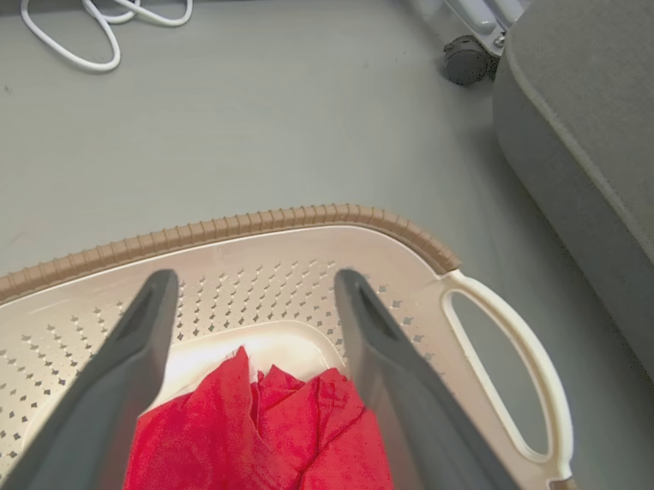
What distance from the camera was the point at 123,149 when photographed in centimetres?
39.6

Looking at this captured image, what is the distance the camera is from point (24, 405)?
0.230 m

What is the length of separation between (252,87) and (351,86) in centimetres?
13.3

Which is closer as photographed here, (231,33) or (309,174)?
(309,174)

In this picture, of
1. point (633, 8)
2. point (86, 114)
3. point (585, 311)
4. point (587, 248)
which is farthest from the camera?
point (585, 311)

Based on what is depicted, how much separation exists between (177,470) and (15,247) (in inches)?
9.07

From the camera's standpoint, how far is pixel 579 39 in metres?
0.393

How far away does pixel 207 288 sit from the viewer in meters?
0.257

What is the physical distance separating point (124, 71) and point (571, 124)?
1.485ft

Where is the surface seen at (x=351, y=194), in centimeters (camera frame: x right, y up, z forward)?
(2.6, 5.6, 46.5)

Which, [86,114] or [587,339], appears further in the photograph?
[587,339]

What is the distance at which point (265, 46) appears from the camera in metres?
0.530

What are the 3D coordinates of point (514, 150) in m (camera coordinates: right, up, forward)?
(0.205, 0.105, 0.493)

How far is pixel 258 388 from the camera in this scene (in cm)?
29.4

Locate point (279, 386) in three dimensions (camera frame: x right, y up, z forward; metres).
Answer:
(-0.034, -0.103, 0.299)

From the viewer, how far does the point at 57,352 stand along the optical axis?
222 mm

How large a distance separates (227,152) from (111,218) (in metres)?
0.139

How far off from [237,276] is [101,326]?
0.085 metres

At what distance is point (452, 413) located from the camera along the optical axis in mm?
69

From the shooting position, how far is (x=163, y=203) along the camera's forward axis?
1.261 ft

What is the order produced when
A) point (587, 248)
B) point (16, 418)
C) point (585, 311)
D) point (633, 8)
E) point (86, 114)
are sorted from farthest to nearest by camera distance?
1. point (585, 311)
2. point (587, 248)
3. point (86, 114)
4. point (633, 8)
5. point (16, 418)

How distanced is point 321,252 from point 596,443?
35.1cm
